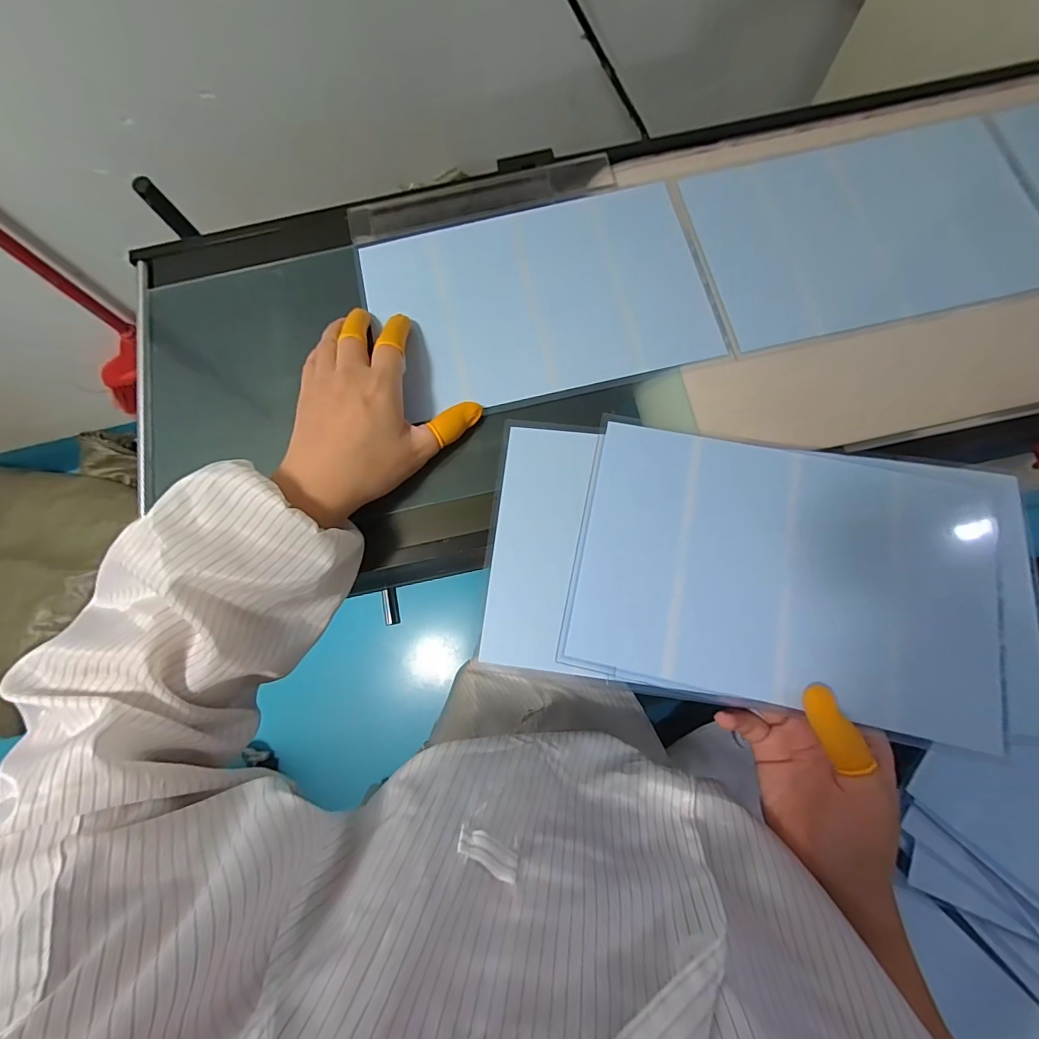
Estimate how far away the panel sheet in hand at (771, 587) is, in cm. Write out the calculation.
Edges: (580, 543), (1038, 633)
Physical span: about 31.2 cm
Span in the image = sqrt((1038 - 580)^2 + (633 - 543)^2) = 467 px
Focal length: about 450 px
Depth = focal length * physical span / span in the image = 450 * 31.2 / 467 = 30.1 cm
